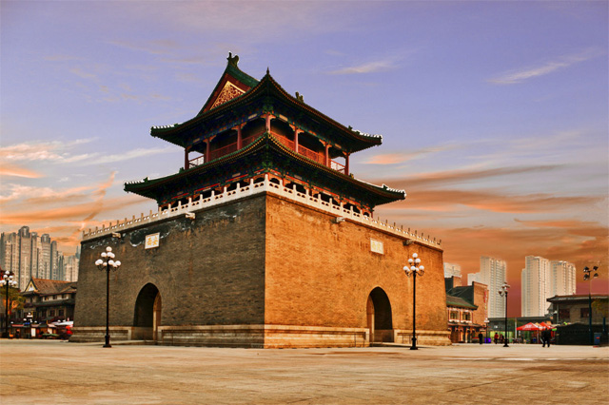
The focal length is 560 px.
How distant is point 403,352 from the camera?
24.3 metres

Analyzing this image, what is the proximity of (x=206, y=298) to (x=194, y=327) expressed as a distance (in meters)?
1.93

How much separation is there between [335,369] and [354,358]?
16.3 ft

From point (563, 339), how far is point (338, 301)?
1006 inches

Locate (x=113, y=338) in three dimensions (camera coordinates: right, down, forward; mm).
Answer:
(-12938, 9260, 37812)

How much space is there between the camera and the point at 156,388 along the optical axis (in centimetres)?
824

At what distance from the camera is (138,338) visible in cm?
3656

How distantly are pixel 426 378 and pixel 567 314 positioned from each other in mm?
70475

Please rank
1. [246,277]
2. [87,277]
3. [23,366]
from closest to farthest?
[23,366], [246,277], [87,277]

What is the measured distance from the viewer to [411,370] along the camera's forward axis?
39.0 ft

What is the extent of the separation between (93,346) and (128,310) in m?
8.95

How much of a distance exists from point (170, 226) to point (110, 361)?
69.3ft

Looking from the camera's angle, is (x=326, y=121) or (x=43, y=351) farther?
(x=326, y=121)

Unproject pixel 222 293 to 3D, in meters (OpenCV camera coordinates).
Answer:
(-4.51, 4.98, 30.55)

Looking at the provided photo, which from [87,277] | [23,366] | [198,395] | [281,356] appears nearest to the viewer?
[198,395]

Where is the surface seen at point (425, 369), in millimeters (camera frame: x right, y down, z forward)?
(2650, 3648, 12180)

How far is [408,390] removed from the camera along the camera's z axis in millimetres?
8000

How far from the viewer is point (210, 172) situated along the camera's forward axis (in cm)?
3691

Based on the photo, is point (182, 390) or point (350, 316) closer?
point (182, 390)

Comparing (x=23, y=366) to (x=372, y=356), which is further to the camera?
(x=372, y=356)

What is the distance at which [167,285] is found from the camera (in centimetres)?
3438

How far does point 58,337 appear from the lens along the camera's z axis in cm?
5222

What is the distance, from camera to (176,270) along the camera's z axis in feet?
111
